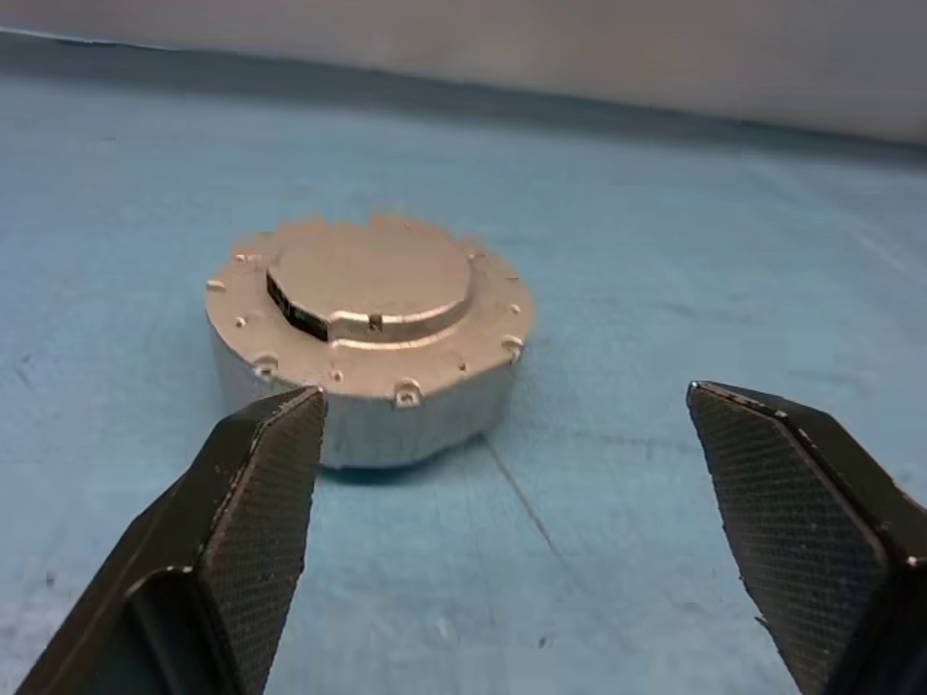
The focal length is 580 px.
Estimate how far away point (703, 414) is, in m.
0.101
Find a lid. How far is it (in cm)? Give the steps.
Location: (371, 278)
Edge pixels: (217, 351), (528, 332)
Size in pixels = √((528 - 217)² + (351 - 332)²) = 312 px
Physical size ≈ 9.8 cm
Depth = focal length · physical size / size in pixels = 580 · 9.8 / 312 = 18.2 cm
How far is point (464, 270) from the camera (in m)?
0.197
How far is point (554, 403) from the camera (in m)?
0.230
